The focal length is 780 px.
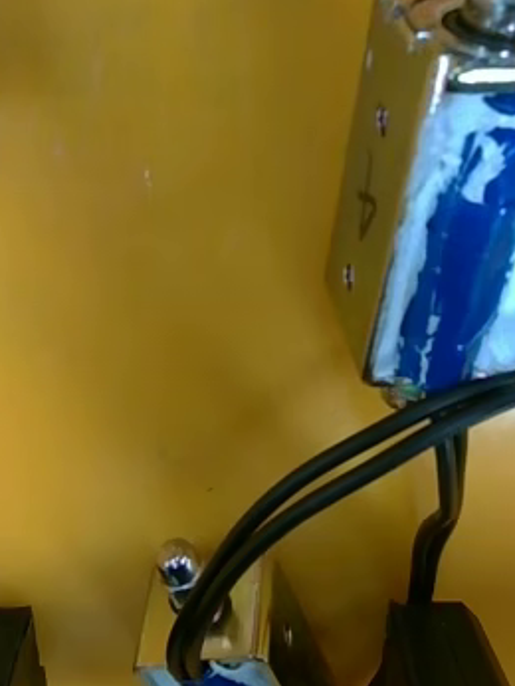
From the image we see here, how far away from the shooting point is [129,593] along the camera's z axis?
0.341 ft

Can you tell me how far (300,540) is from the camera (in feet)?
0.331

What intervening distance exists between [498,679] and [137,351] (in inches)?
2.10

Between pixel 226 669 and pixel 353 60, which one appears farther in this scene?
pixel 226 669

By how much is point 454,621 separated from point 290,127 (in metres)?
0.063

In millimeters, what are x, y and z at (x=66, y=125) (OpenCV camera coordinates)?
(-17, -19, 67)

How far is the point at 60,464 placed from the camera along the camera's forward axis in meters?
0.090

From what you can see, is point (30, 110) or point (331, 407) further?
point (331, 407)

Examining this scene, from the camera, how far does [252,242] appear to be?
3.00 inches

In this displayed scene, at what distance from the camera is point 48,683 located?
4.45 inches

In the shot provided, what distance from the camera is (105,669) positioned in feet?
0.369

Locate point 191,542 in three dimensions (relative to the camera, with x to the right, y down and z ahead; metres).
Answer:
(-0.008, 0.025, 0.100)

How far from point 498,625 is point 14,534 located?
70mm

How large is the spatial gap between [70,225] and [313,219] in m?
0.023

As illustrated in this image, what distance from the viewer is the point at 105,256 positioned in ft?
0.246

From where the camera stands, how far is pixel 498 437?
9.6 centimetres
